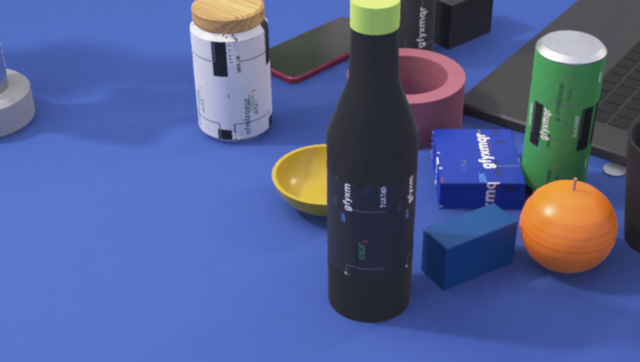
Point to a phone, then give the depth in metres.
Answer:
[312,52], 1.024 metres

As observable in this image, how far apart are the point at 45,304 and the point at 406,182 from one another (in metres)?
0.279

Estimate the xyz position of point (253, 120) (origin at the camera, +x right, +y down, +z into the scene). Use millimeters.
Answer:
(-59, -54, 882)

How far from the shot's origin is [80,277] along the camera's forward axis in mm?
737

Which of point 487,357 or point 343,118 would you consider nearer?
point 343,118

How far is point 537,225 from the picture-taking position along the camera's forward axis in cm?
70.6

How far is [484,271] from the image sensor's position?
73.0 centimetres

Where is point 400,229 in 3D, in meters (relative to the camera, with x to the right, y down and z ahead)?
(0.053, 0.032, 0.654)

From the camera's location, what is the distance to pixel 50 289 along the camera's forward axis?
2.382 ft

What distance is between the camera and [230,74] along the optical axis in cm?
85.0

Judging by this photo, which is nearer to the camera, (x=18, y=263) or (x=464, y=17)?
(x=18, y=263)

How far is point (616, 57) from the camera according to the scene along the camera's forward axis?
0.998 metres

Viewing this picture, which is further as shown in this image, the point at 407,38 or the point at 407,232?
the point at 407,38

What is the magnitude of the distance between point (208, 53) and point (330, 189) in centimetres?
24.7

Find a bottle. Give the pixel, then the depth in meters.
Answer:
[371, 174], 0.622 meters

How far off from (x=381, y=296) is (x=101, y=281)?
212 mm

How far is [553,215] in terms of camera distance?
70.0cm

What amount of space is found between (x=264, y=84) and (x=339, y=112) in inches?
10.35

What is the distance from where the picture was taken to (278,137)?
900mm
